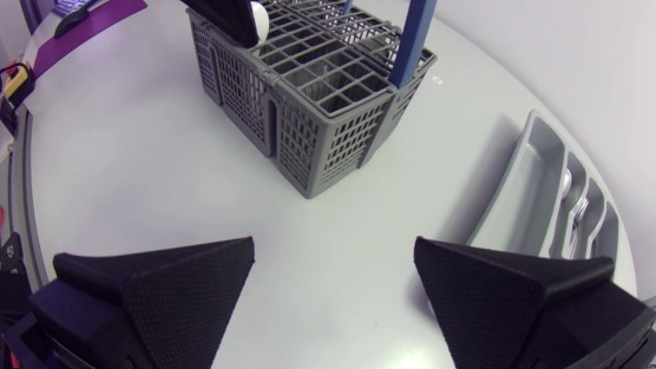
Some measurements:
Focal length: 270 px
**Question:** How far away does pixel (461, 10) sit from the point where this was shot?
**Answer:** The camera is 48.9 cm from pixel (461, 10).

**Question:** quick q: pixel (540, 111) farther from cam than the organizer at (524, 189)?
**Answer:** yes

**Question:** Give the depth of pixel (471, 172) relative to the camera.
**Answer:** 31.1 cm or so.

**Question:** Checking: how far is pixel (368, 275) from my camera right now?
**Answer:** 23.3 cm.

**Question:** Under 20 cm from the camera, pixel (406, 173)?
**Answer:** no

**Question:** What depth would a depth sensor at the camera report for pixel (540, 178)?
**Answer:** I'd say 32.4 cm.

